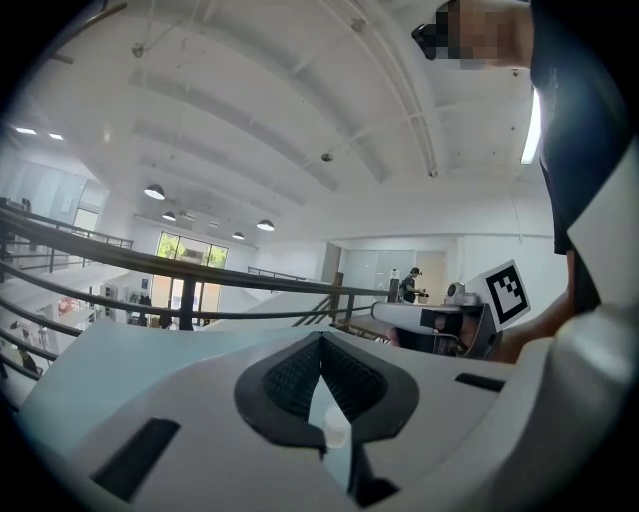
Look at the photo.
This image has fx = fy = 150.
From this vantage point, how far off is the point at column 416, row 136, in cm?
The distance from the camera to the point at column 416, row 136 is 179.2 cm.
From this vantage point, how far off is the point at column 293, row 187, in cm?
The distance from the camera to the point at column 293, row 187 is 432.7 cm.
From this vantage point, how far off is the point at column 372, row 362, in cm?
The distance from the camera to the point at column 372, row 362 is 6.5 cm.
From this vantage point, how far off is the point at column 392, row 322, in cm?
The distance from the camera to the point at column 392, row 322 is 15.5 cm.
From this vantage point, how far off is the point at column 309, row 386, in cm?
The distance from the camera to the point at column 309, row 386 is 8.1 cm.
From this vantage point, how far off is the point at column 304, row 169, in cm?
The distance from the camera to the point at column 304, row 169 is 327.4 cm.
